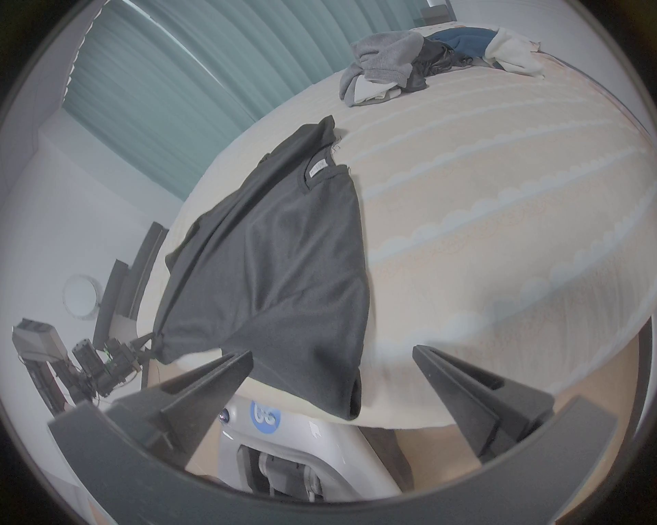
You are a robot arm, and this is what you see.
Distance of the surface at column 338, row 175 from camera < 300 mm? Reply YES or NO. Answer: YES
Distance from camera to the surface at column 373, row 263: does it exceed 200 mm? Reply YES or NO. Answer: NO
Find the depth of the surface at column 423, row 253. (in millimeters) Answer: 126 mm
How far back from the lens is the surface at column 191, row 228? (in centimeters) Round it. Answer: 44 cm
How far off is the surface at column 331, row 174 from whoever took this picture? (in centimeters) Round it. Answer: 19 cm
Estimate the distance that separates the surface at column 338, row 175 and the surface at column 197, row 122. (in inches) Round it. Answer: 78 in
